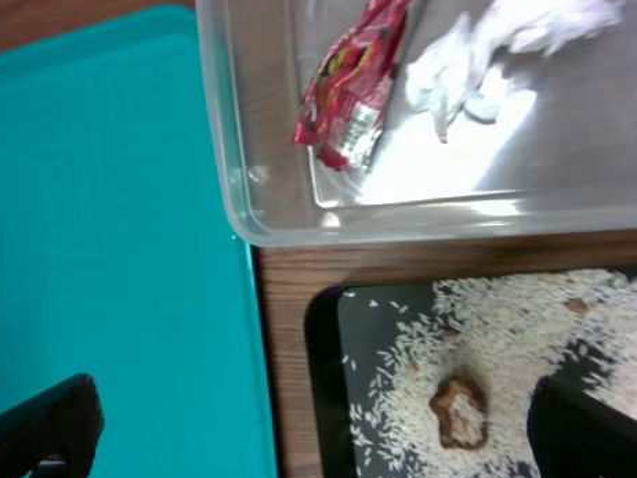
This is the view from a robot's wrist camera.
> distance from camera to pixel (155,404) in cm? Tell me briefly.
That's 35 cm.
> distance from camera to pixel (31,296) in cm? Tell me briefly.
That's 38 cm.
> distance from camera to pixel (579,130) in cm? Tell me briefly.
That's 25 cm.
